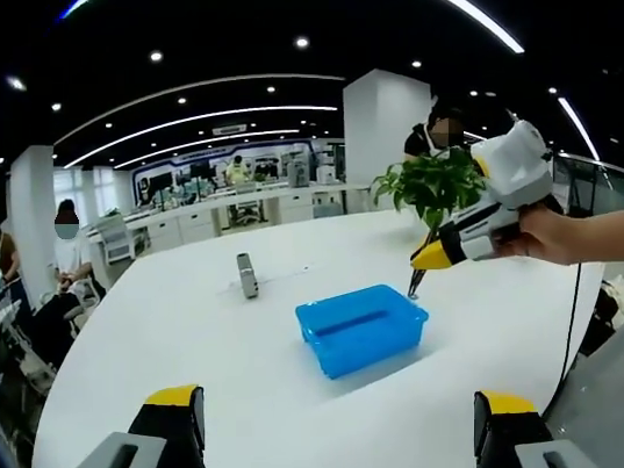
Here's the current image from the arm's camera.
Out of point (360, 132) and point (251, 222), the one further from the camera is point (251, 222).
Of point (315, 189) and point (506, 292), the one with the larger depth is point (315, 189).
The front-to-back separation from point (396, 358) back to point (329, 151) is 4.79 metres.
Point (458, 311) has a depth from the camera of 0.38 metres.
